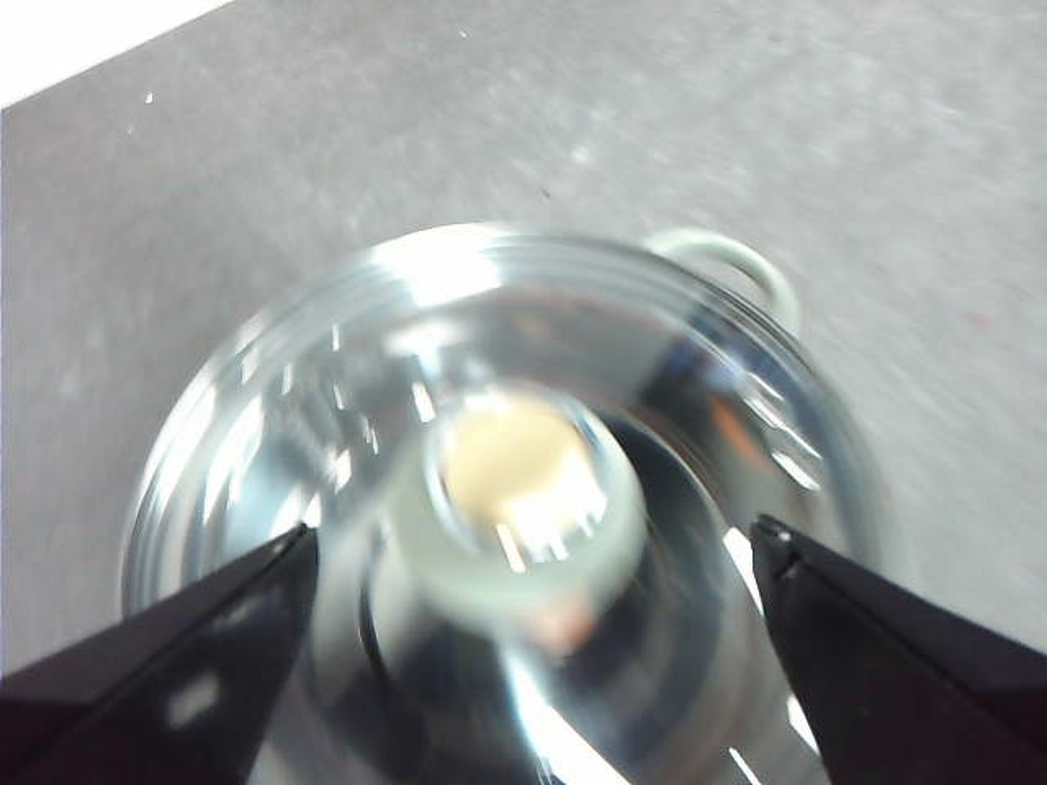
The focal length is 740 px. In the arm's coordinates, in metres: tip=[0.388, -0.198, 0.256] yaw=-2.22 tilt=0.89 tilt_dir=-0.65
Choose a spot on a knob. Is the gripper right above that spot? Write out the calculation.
Knob: at (525, 494)
Going straight down, the gripper lands at: (536, 636)
Offset right in the image ≈ -0.003 m
Offset up in the image ≈ 0.027 m
Image right, in the arm's axes = (cos(yaw), sin(yaw)) = (cos(-2.22), sin(-2.22)) = (-0.605, -0.797)
Image up, in the arm's axes = (-sin(yaw), cos(yaw)) = (0.797, -0.605)
Move = offset right × image right + offset up × image up = -0.003 × (-0.605, -0.797) + 0.027 × (0.797, -0.605) = (0.023, -0.014) m
Goal = tip + move = (0.388, -0.198) + (0.023, -0.014) = (0.411, -0.212) m
Distance to move = √(0.023² + (-0.014)²) = 0.027 m
Lined up (within 0.02 m)? 0.027 ≥ 0.02, so no
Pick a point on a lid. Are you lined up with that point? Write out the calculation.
Lid: at (491, 506)
Going straight down, the gripper lands at: (536, 636)
Offset right in the image ≈ -0.011 m
Offset up in the image ≈ 0.024 m
Image right, in the arm's axes = (cos(yaw), sin(yaw)) = (cos(-2.22), sin(-2.22)) = (-0.605, -0.797)
Image up, in the arm's axes = (-sin(yaw), cos(yaw)) = (0.797, -0.605)
Move = offset right × image right + offset up × image up = -0.011 × (-0.605, -0.797) + 0.024 × (0.797, -0.605) = (0.026, -0.006) m
Goal = tip + move = (0.388, -0.198) + (0.026, -0.006) = (0.414, -0.204) m
Distance to move = √(0.026² + (-0.006)²) = 0.027 m
Lined up (within 0.02 m)? 0.027 ≥ 0.02, so no
